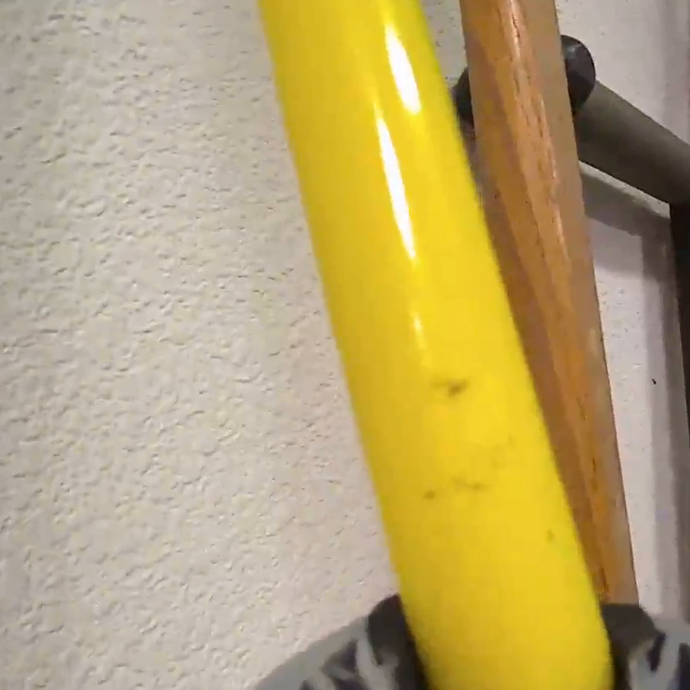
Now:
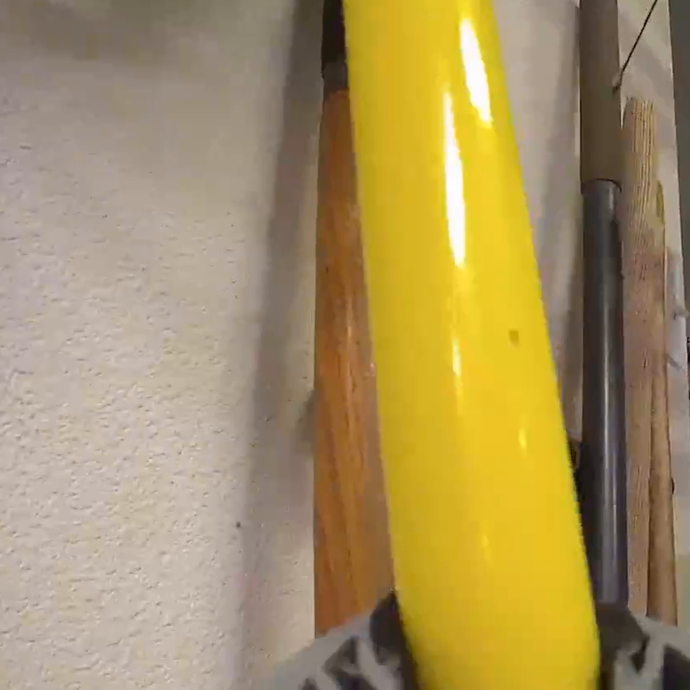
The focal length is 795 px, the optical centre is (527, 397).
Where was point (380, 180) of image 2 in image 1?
moved
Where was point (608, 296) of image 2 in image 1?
out of view
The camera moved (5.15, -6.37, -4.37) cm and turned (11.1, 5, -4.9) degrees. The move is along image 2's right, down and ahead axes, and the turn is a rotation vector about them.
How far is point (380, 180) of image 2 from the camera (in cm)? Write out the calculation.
Same point in image 1: it moved, so can't triangulate
Depth by eye ≈ 12.3 cm
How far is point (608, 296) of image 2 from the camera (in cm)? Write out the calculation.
Same point in image 1: out of view, so can't triangulate
Depth by eye ≈ 57.0 cm
